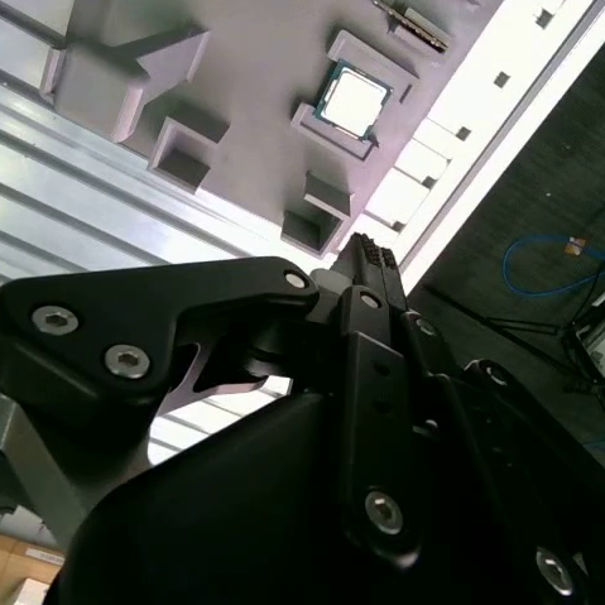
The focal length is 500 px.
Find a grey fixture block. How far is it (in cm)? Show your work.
Location: (100, 83)
Edge pixels: (122, 46), (133, 131)
Apparent size = √((133 − 122)² + (131 − 46)²) = 86 px
Real size ≈ 3.3 cm
Depth = focal length × real size / apparent size = 500 × 3.3 / 86 = 19.2 cm
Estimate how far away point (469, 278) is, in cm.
138.4
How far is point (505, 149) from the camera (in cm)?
34.3
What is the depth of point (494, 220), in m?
1.290
